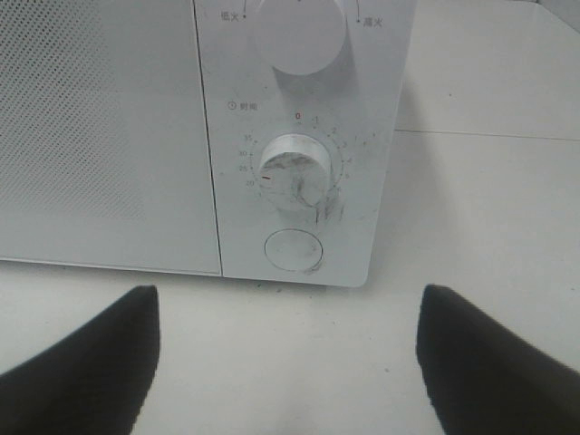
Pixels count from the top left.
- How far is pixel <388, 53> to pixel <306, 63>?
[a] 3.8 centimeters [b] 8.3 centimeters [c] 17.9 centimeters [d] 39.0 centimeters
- [a] 3.8 centimeters
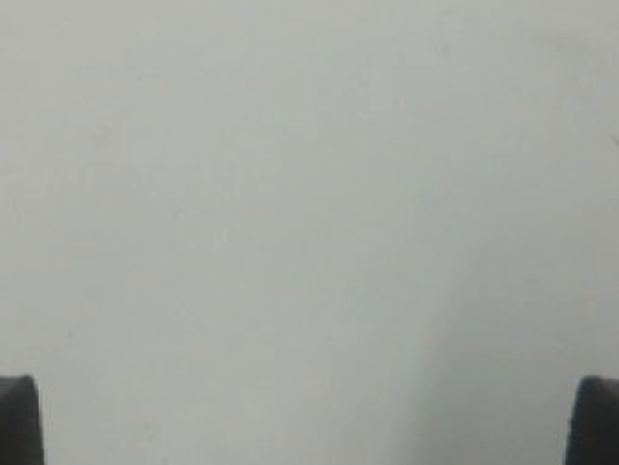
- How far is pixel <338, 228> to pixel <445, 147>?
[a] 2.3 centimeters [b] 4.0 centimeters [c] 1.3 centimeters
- [b] 4.0 centimeters
